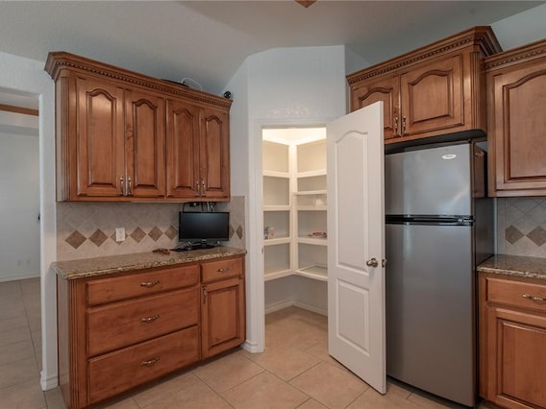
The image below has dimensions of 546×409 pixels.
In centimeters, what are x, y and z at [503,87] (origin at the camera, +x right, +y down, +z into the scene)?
(153, -78, 204)

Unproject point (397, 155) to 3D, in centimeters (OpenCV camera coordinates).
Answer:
(90, -36, 220)

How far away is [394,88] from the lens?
230cm

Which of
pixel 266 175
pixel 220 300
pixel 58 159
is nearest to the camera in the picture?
pixel 58 159

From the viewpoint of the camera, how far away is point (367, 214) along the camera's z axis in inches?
84.9

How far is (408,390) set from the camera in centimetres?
215

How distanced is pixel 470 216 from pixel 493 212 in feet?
2.16

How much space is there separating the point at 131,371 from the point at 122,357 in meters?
0.12

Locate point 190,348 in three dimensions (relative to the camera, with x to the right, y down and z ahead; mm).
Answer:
(-657, 1153, 2341)

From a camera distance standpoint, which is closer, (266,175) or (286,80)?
(286,80)

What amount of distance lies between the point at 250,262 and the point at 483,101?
2150 millimetres

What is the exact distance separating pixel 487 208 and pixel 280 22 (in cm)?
209

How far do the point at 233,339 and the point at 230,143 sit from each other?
1.85m

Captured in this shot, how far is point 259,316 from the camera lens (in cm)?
273

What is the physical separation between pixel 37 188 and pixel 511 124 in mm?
6966

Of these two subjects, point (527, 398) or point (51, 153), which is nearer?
point (527, 398)

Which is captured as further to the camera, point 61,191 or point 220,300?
point 220,300

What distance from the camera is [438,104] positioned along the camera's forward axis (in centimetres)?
209

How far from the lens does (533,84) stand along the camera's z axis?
1954 mm

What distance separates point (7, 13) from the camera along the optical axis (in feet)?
6.06

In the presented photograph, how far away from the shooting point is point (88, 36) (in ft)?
7.09

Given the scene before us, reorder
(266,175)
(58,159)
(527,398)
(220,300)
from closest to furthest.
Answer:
1. (527,398)
2. (58,159)
3. (220,300)
4. (266,175)

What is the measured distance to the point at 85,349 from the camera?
1.84 meters
